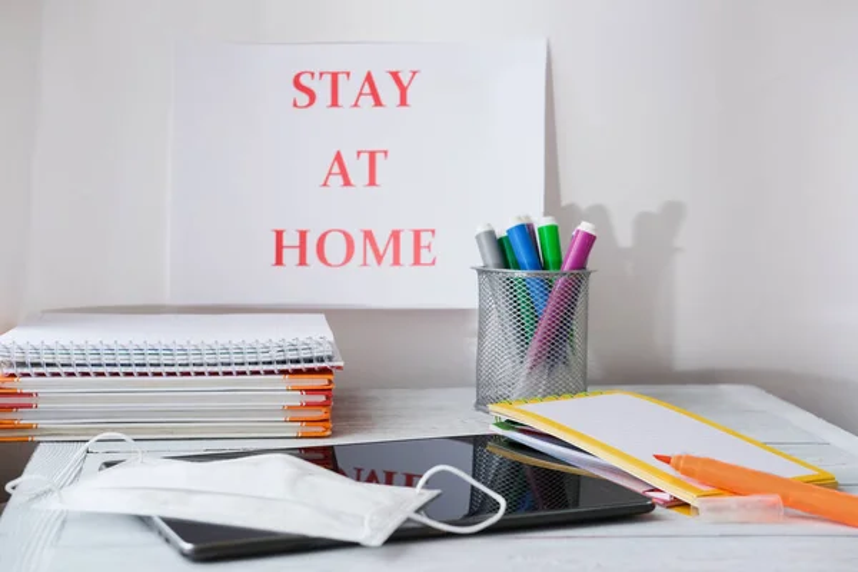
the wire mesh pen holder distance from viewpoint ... 108.8 cm
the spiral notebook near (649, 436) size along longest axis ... 21.5 cm
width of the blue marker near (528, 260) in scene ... 1.3 cm
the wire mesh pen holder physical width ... 9.0 cm
